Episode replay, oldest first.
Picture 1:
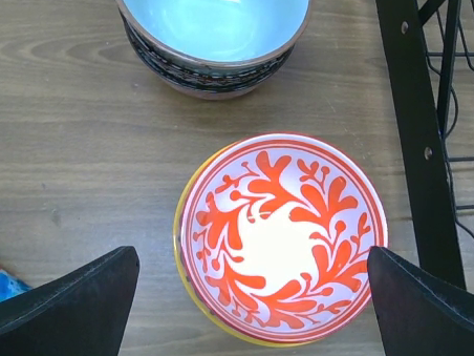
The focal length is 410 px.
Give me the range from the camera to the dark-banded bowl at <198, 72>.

The camera is 0.244 m from the dark-banded bowl at <198, 72>.

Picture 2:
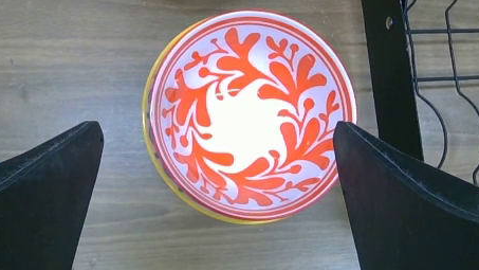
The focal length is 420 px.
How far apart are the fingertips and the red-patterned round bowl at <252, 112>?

I'd put it at 0.122 m.

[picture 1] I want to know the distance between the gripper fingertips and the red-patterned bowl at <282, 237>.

roughly 0.120 m

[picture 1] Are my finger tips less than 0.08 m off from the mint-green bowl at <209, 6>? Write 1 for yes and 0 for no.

0

